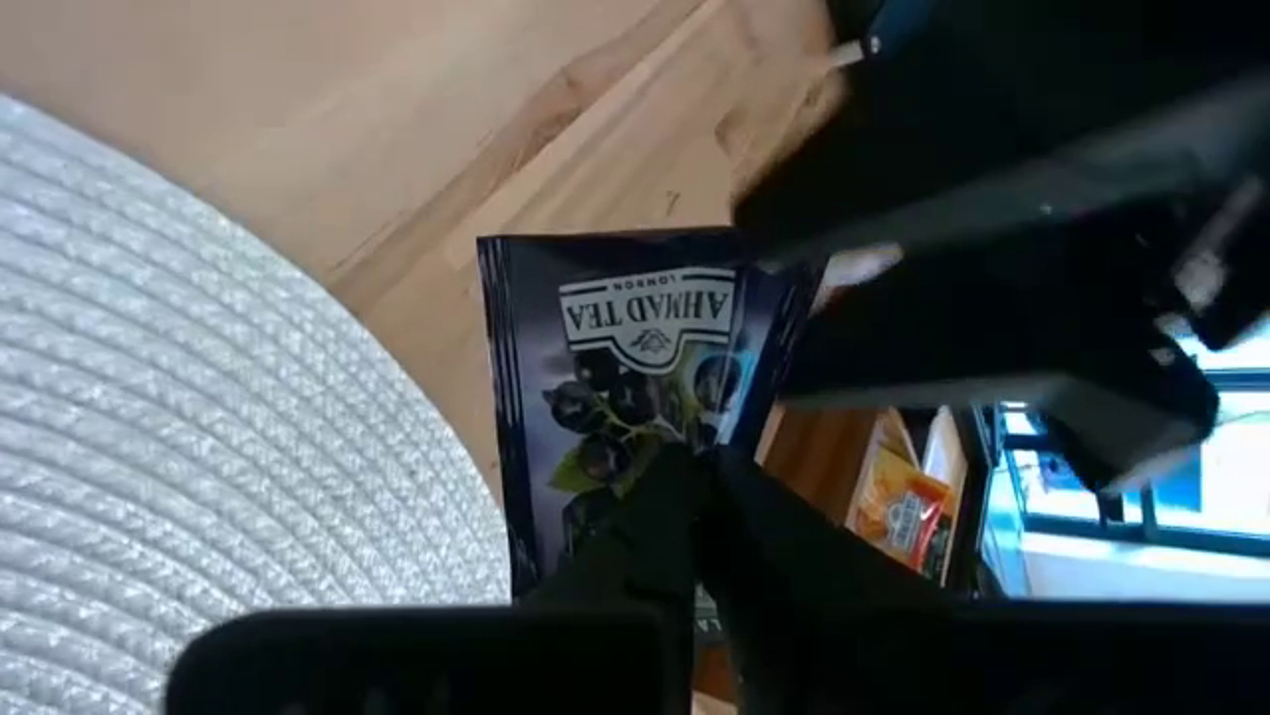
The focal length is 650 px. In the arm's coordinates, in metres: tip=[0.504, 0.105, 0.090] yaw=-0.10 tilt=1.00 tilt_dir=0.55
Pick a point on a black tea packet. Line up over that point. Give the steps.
Black tea packet: pixel (618, 358)
Going straight down, the gripper lands at: (412, 469)
Gap right in the image ≈ -0.012 m (as if seen from straight overhead; perspective puts the point's pixel right of the landing spot)
Gap up in the image ≈ 0.018 m
Image right, in the arm's axes = (cos(yaw), sin(yaw)) = (cos(-0.10), sin(-0.10)) = (0.995, -0.100)
Image up, in the arm's axes = (-sin(yaw), cos(yaw)) = (0.100, 0.995)
Move = gap right × image right + gap up × image up = -0.012 × (0.995, -0.100) + 0.018 × (0.100, 0.995) = (-0.010, 0.019) m
New position = tip + move = (0.504, 0.105) + (-0.010, 0.019) = (0.494, 0.124) m
Distance to move = √((-0.010)² + 0.019²) = 0.021 m
Lined up before moving (within 0.02 m)? 0.021 ≥ 0.02, so no
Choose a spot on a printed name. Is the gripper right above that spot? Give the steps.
Printed name: pixel (647, 308)
Going straight down, the gripper lands at: (412, 469)
Gap right in the image ≈ -0.012 m (as if seen from straight overhead; perspective puts the point's pixel right of the landing spot)
Gap up in the image ≈ 0.026 m
Image right, in the arm's axes = (cos(yaw), sin(yaw)) = (cos(-0.10), sin(-0.10)) = (0.995, -0.100)
Image up, in the arm's axes = (-sin(yaw), cos(yaw)) = (0.100, 0.995)
Move = gap right × image right + gap up × image up = -0.012 × (0.995, -0.100) + 0.026 × (0.100, 0.995) = (-0.009, 0.027) m
New position = tip + move = (0.504, 0.105) + (-0.009, 0.027) = (0.495, 0.132) m
Distance to move = √((-0.009)² + 0.027²) = 0.028 m
Lined up (within 0.02 m)? 0.028 ≥ 0.02, so no
